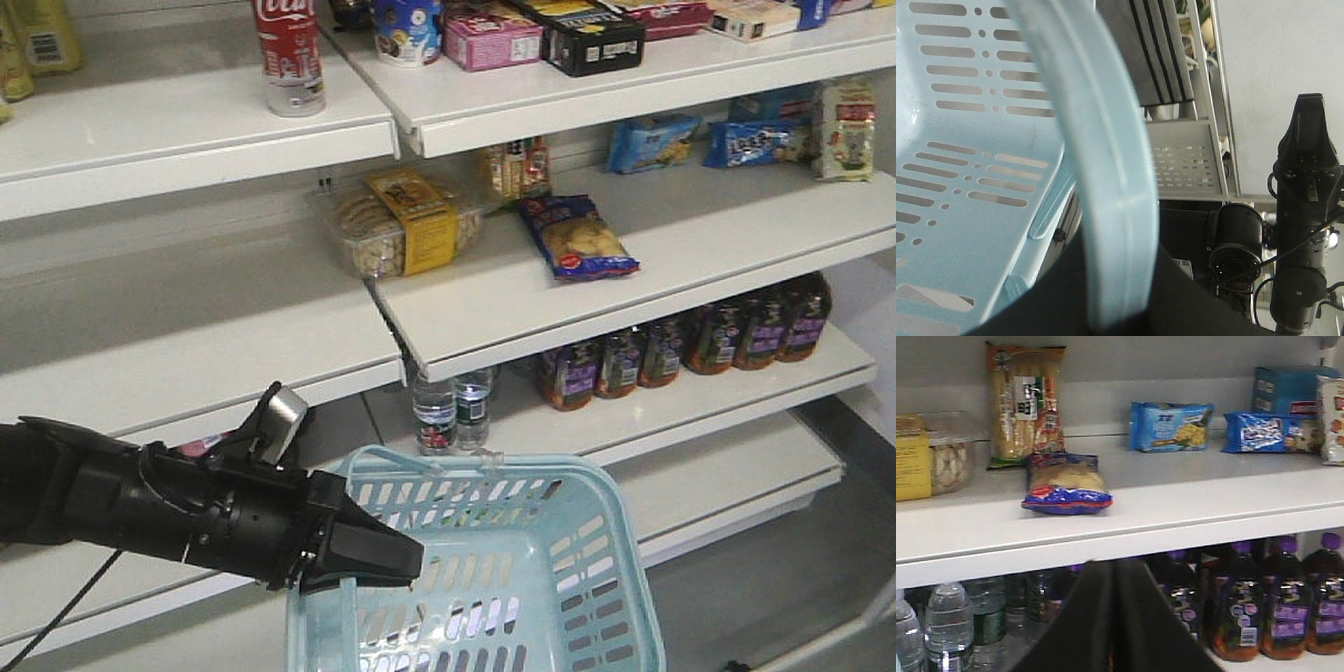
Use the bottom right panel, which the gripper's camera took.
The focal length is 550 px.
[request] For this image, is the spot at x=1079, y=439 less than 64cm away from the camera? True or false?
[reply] false
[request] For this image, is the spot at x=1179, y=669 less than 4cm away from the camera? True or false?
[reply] false
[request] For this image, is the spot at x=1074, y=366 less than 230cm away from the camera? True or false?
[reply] true
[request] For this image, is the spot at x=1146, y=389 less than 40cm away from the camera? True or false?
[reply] false
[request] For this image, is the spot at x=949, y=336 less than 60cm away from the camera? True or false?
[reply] false
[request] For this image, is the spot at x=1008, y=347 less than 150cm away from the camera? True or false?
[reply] true
